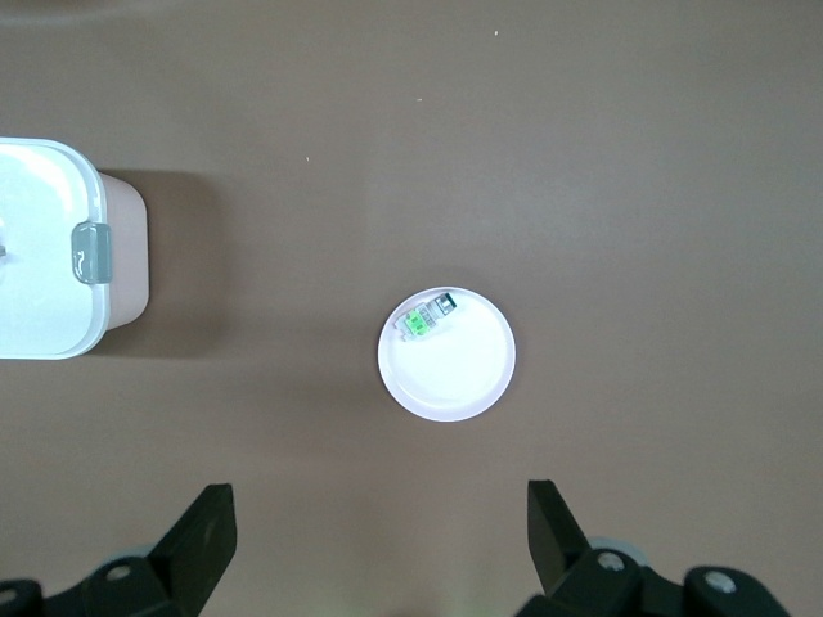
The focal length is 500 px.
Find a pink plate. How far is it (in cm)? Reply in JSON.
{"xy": [449, 373], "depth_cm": 68.4}
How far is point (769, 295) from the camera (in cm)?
66.2
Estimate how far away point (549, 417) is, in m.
0.69
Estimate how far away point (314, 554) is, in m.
0.73
